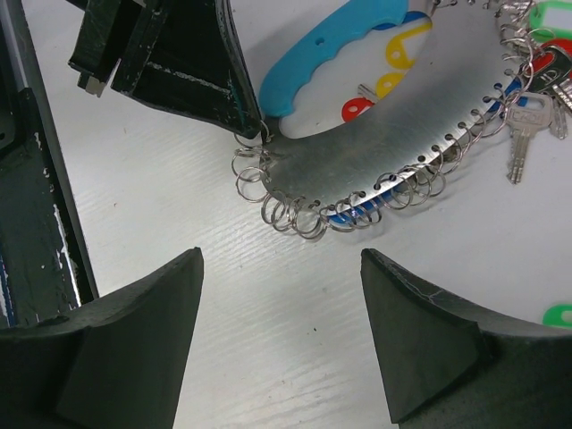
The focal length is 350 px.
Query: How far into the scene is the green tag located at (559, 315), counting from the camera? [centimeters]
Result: It's roughly 17.5 centimeters from the lens.
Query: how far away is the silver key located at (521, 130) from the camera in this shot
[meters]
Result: The silver key located at (521, 130) sits about 0.195 meters away.
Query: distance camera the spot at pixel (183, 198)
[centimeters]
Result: Depth: 24.3 centimeters.
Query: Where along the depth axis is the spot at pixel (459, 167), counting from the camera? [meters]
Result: I'd say 0.200 meters.
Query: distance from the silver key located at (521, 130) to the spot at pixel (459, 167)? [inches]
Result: They're about 1.5 inches apart.
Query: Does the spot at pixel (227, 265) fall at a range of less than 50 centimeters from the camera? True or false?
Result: True.
